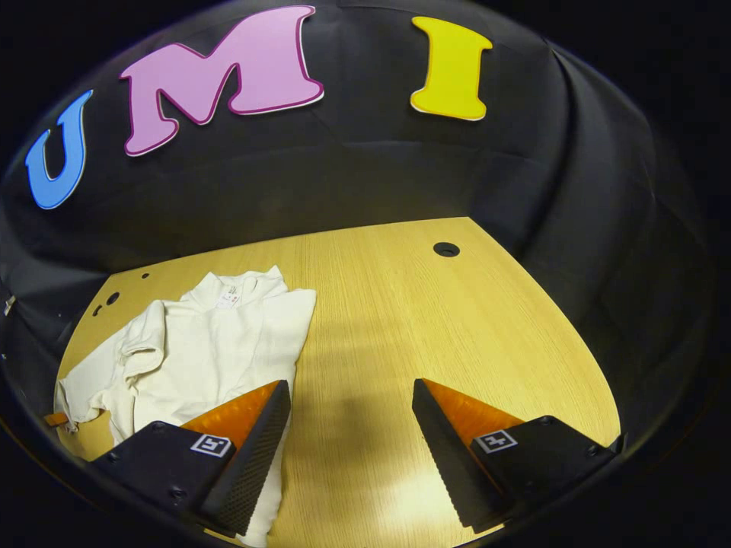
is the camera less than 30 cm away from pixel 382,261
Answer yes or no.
No
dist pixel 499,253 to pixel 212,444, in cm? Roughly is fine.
Approximately 56 cm
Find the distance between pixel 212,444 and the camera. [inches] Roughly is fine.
Approximately 2 in
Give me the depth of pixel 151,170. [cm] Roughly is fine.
Approximately 28 cm
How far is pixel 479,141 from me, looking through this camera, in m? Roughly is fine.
Approximately 0.42 m
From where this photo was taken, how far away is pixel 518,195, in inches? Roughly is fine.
Approximately 21 in
